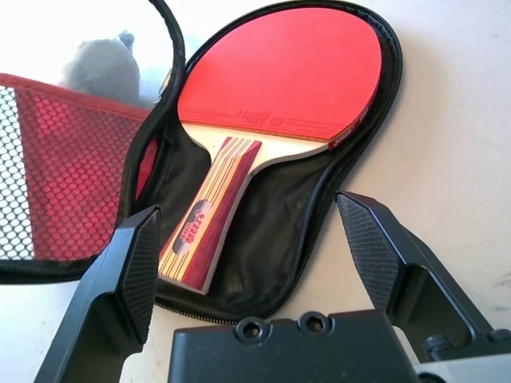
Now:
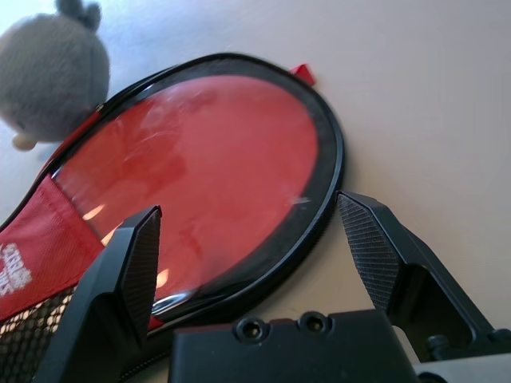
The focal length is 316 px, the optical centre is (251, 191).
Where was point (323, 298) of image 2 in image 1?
hidden
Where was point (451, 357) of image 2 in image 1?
on the gripper
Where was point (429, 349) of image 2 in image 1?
on the gripper
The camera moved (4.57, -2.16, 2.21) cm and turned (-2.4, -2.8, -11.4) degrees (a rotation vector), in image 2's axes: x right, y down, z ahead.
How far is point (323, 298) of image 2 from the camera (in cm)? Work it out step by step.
In image 1: hidden, so can't triangulate
Depth by eye ≈ 15.1 cm
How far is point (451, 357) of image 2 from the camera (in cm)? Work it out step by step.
In image 1: it moves with the camera, so can't triangulate
Depth by eye ≈ 6.3 cm
